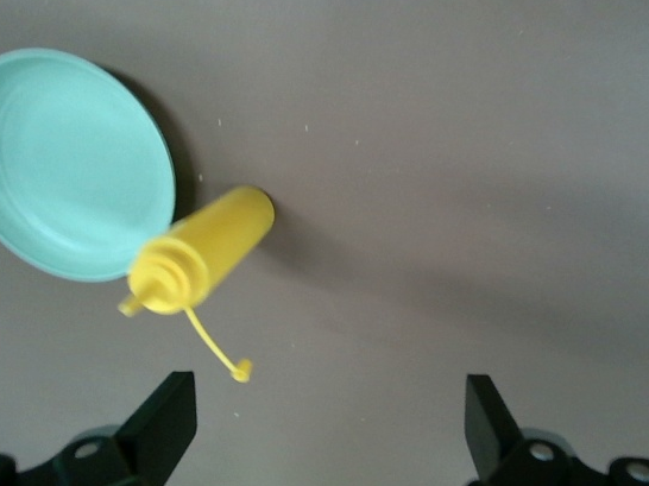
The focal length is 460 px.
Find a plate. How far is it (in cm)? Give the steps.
Location: (79, 176)
Edges: (78, 57), (78, 279)
Span in the image = 279 - 57 = 222 px
Physical span ~ 19.6 cm
Distance = focal length * physical span / span in the image = 460 * 19.6 / 222 = 40.6 cm
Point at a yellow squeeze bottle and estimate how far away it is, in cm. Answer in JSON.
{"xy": [181, 265], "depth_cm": 26.2}
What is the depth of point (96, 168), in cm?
40.5
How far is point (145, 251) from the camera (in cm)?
26.5
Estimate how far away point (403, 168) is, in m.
0.38
